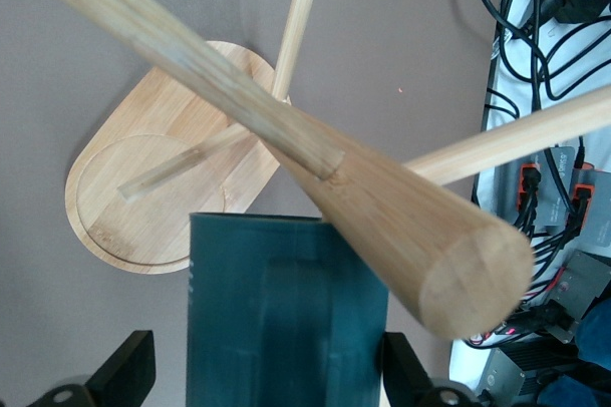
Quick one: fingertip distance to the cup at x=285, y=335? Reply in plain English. From the fingertips, the distance to the cup at x=285, y=335 comes to 0.059 m.
